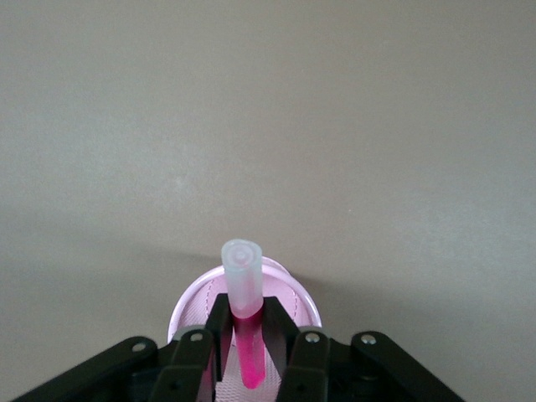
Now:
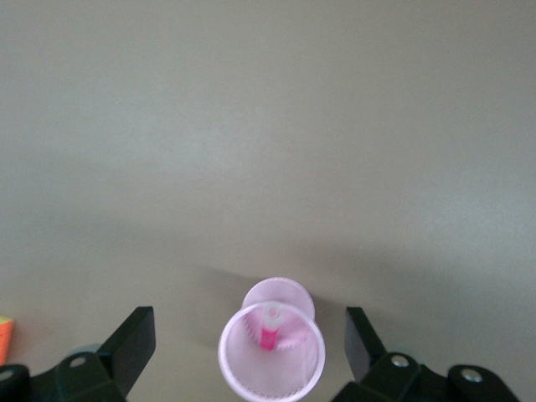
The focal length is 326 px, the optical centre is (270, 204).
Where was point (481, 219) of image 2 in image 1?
[489, 169]
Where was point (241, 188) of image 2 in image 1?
[199, 144]
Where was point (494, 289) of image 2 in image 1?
[512, 251]
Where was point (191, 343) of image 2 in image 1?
hidden
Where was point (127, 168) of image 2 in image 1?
[49, 125]
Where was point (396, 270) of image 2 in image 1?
[396, 236]
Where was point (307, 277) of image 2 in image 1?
[287, 252]
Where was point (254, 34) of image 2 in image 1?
out of view
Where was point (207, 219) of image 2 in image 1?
[155, 184]
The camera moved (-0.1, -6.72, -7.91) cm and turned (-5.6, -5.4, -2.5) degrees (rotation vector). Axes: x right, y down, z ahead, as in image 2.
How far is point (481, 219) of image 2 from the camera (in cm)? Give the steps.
Same point in image 1: (489, 169)
Lens distortion: small
With the camera's turn undone = (489, 169) rotated by (5.6, 5.4, 2.5) degrees = (543, 144)
Disparity in y = 144 - 219 = -75 px
Pixels from centre = 144 - 204 = -60 px
Depth = (focal length × move down - pixels from centre × move ahead) / disparity = (326 × (-6.72) - (-60) × (-7.91)) / (-75) = (-2190.72 - 474.6) / (-75) = -2665.32 / (-75) = 35.5 cm
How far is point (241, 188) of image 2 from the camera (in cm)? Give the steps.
Same point in image 1: (199, 144)
Lens distortion: small
With the camera's turn undone = (199, 144) rotated by (5.6, 5.4, 2.5) degrees = (233, 109)
Disparity in y = 109 - 188 = -79 px
Pixels from centre = 109 - 204 = -95 px
Depth = (focal length × move down - pixels from centre × move ahead) / disparity = (326 × (-6.72) - (-95) × (-7.91)) / (-79) = (-2190.72 - 751.45) / (-79) = -2942.17 / (-79) = 37.2 cm
